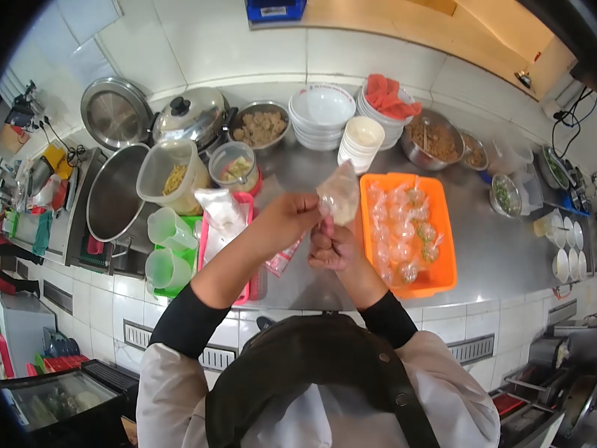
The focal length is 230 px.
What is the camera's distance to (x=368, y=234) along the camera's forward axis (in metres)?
0.502

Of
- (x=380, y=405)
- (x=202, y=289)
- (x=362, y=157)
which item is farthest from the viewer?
(x=362, y=157)

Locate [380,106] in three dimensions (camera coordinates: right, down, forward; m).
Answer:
(0.195, -0.294, 0.489)

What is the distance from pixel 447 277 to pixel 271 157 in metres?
0.608

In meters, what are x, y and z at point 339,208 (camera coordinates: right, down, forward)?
(0.052, -0.020, 0.289)

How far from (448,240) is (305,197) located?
44.4 centimetres

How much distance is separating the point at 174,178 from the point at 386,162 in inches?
25.98

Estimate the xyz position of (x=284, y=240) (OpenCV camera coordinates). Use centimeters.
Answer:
(-1.5, 1.8, 24.5)

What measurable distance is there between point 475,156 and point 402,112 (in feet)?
1.351

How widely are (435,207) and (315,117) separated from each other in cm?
41.5

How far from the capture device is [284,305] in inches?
21.87

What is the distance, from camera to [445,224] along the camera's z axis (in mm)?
513

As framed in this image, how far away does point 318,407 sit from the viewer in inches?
6.45

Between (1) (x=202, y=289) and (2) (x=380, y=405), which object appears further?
(1) (x=202, y=289)

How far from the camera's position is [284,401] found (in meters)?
0.184

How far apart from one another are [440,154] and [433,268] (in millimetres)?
347

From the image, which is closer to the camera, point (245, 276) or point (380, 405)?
point (380, 405)

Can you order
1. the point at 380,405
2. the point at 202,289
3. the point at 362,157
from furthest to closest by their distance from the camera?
1. the point at 362,157
2. the point at 202,289
3. the point at 380,405

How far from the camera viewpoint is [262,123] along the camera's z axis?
668mm

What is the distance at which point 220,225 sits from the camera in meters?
0.590

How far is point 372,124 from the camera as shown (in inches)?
19.77

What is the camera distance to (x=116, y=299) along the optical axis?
150.1 cm
